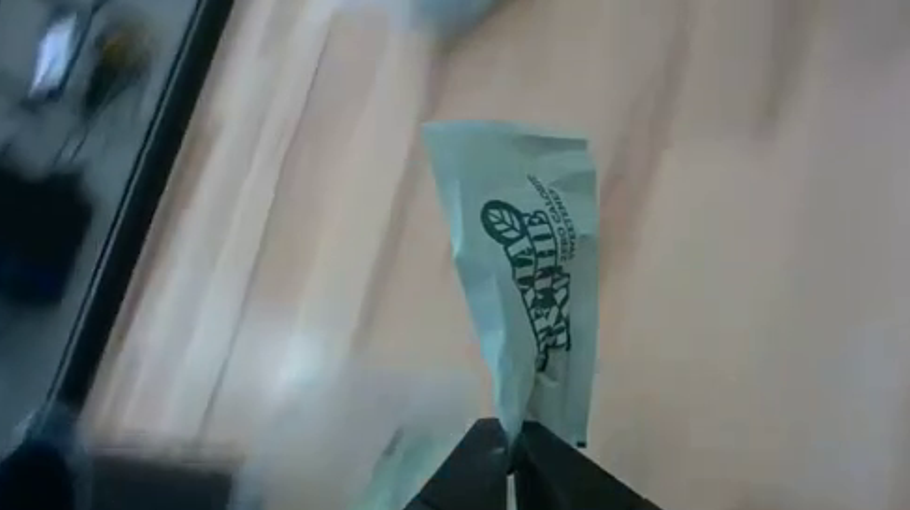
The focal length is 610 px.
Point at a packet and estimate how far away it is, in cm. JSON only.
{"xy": [514, 170], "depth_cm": 11.0}
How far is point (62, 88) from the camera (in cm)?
280.3
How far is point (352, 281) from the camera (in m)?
0.308
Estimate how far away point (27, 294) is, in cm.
227.3
